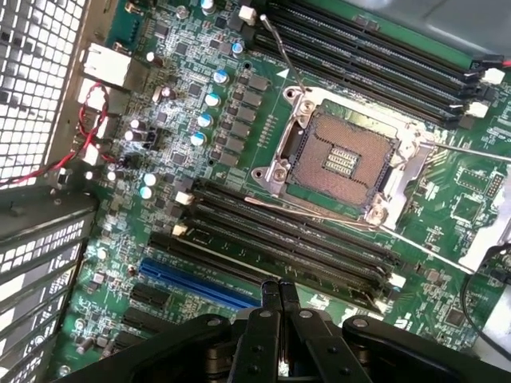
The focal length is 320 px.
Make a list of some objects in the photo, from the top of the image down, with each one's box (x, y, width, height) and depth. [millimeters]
- green motherboard: [47, 0, 464, 380]; 207 mm
- black cable: [460, 273, 51, 88]; 219 mm

